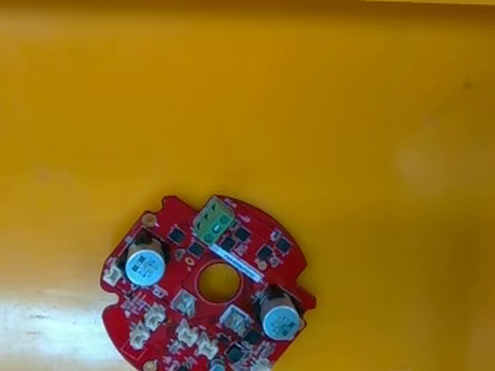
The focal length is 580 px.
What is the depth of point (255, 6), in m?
0.226
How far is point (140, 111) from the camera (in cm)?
23.8
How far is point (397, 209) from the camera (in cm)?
25.4
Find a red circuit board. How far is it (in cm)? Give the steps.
Position in the image: (261, 252)
Opposite edges: (127, 232), (282, 354)
Span in pixels = sqrt((282 - 127)^2 + (354 - 232)^2) = 197 px
Actual span: about 9.0 cm
Depth = focal length * actual span / span in pixels = 580 * 9.0 / 197 = 26.5 cm
